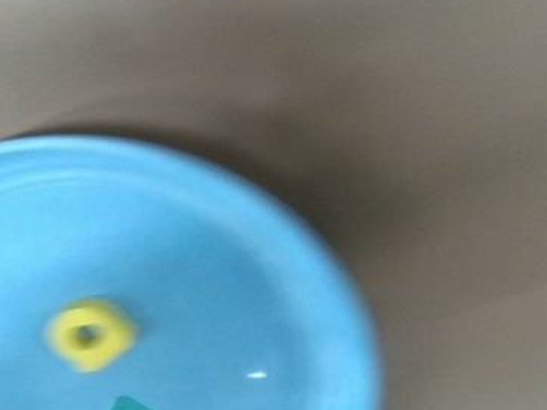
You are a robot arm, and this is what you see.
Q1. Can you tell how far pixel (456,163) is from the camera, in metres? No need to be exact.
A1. 0.20 m

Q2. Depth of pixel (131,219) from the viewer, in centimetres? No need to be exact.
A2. 18 cm

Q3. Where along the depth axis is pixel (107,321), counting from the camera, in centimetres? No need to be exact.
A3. 20 cm

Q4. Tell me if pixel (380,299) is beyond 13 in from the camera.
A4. no

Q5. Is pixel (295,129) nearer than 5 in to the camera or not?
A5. no

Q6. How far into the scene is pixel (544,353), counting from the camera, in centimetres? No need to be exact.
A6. 23 cm

